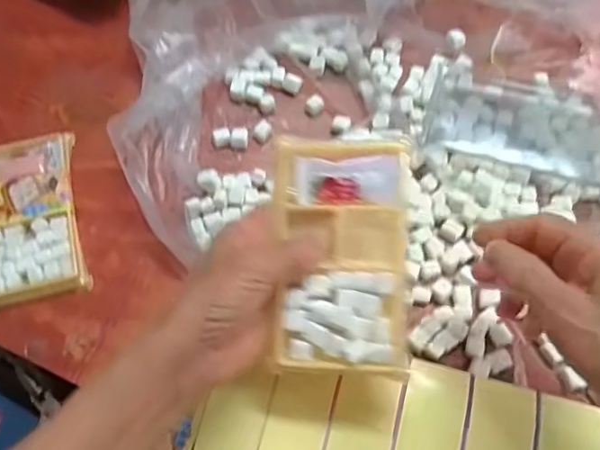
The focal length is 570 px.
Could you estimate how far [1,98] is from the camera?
475mm

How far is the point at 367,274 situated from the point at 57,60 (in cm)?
35.2

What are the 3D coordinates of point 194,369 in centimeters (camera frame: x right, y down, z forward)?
(-5.4, 7.4, 28.8)

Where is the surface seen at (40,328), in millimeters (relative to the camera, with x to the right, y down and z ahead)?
(-182, 73, 389)

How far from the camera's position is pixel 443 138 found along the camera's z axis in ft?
1.479

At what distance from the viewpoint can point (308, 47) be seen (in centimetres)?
48.9

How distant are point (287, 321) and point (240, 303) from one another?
0.154ft

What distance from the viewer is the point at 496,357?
37.8cm

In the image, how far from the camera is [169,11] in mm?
466

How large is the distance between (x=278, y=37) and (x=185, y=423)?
1.048 ft

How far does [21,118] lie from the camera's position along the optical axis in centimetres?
46.4

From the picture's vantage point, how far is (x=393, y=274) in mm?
323

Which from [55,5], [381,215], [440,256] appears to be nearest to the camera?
[381,215]

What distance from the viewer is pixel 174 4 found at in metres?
0.468

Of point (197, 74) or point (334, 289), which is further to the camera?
point (197, 74)

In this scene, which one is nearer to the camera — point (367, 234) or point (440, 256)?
point (367, 234)

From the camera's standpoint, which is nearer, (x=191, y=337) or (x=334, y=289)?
(x=191, y=337)

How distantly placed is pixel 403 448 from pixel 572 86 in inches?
12.70

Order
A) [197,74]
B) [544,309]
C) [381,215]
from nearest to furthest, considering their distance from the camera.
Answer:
[544,309] → [381,215] → [197,74]

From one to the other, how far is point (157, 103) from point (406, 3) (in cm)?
22.0

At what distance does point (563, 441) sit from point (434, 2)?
35.3 centimetres

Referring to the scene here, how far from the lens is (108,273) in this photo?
1.333 ft

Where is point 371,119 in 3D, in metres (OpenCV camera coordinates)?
(0.055, -0.083, 0.449)
